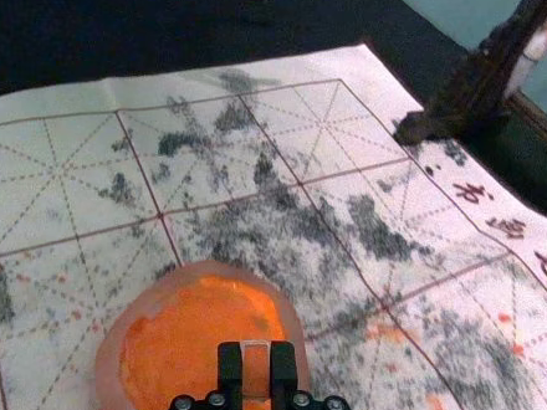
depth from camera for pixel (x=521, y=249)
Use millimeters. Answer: about 324 millimeters
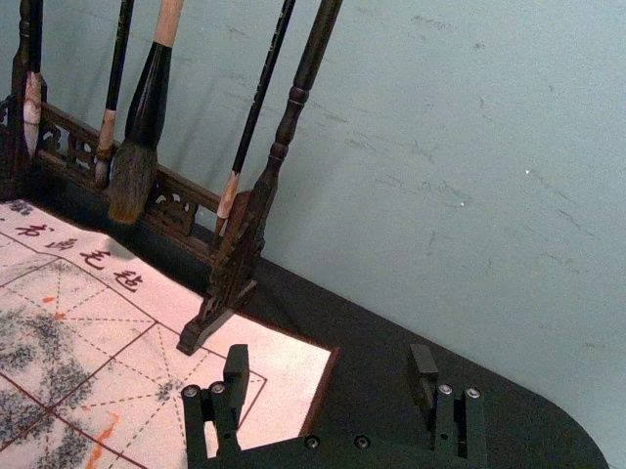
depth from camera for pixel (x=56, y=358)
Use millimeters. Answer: about 249 millimeters
